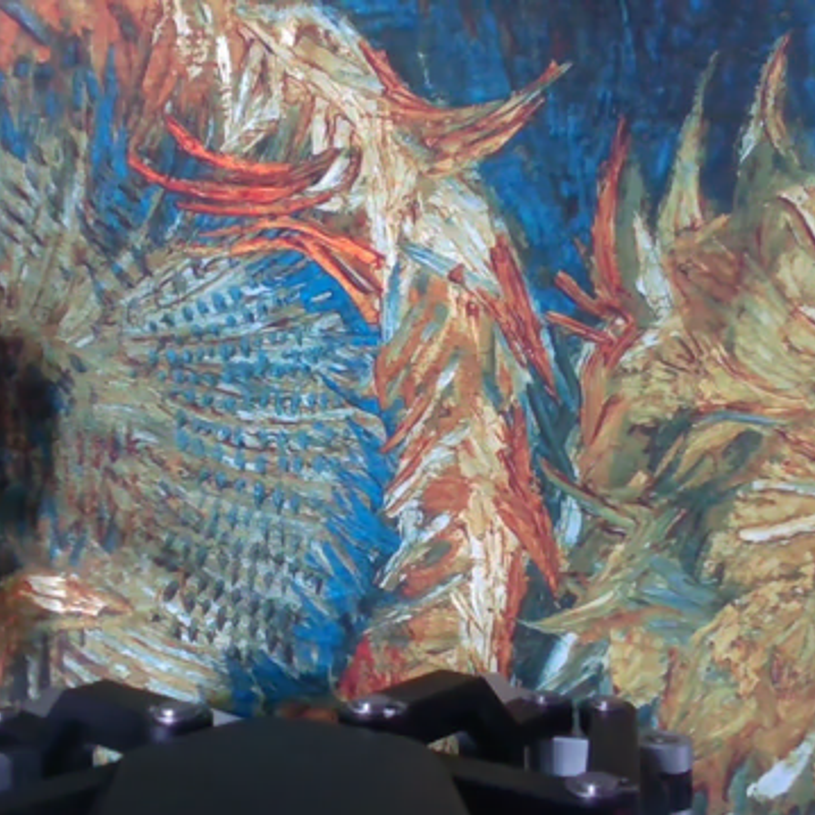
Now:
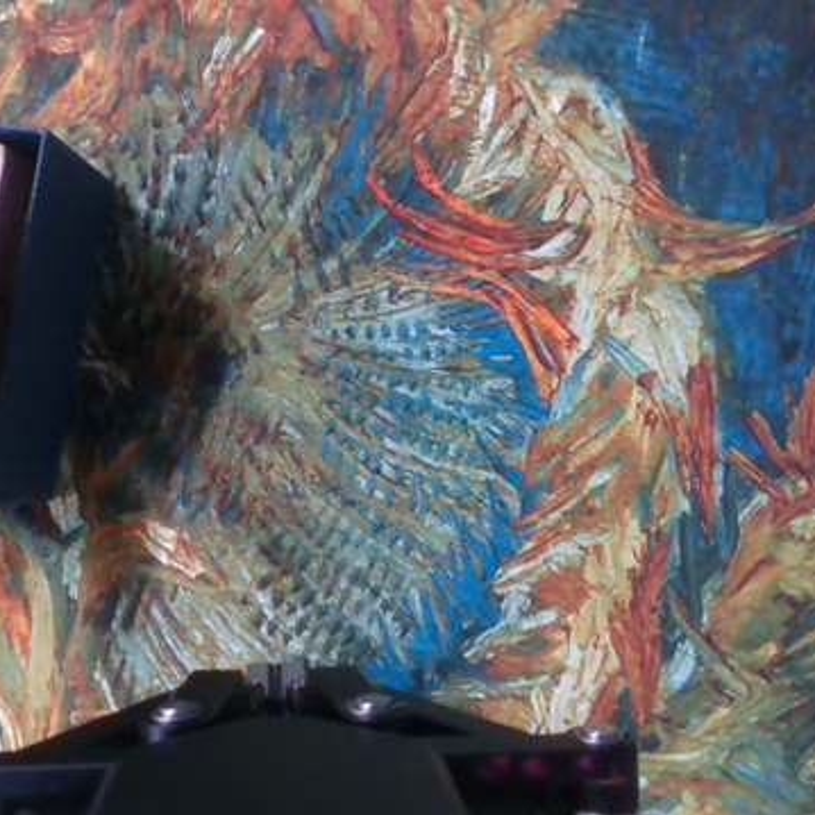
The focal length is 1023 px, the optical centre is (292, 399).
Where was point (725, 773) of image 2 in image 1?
[639, 601]
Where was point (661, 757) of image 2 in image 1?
[581, 608]
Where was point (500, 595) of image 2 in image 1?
[394, 519]
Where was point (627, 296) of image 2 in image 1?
[414, 202]
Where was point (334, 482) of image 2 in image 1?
[204, 470]
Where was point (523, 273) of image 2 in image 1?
[313, 210]
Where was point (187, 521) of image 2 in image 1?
[70, 562]
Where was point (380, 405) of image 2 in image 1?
[222, 380]
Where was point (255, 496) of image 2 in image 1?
[130, 512]
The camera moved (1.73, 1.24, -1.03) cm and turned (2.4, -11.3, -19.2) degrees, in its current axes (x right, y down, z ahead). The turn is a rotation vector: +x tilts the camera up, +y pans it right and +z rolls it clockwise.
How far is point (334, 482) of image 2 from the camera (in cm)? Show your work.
Same point in image 1: (204, 470)
Lens distortion: small
Without the rotation = (204, 470) rotated by (-2.4, 11.3, 19.2) degrees = (377, 513)
Shift in x = 377 − 334 = 43 px
Pixels from centre = 377 − 292 = 85 px
Depth = (focal length × move right − pixels from centre × move ahead) / shift = (1023 × 1.73 − 85 × (-1.03)) / 43 = (1769.79 − (-87.55)) / 43 = 1857.34 / 43 = 43.2 cm
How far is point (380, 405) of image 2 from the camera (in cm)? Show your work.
Same point in image 1: (222, 380)
Lens distortion: small
Without the rotation = (222, 380) rotated by (-2.4, 11.3, 19.2) degrees = (424, 434)
Shift in x = 424 − 380 = 44 px
Pixels from centre = 424 − 292 = 132 px
Depth = (focal length × move right − pixels from centre × move ahead) / shift = (1023 × 1.73 − 132 × (-1.03)) / 44 = (1769.79 − (-135.96)) / 44 = 1905.75 / 44 = 43.3 cm
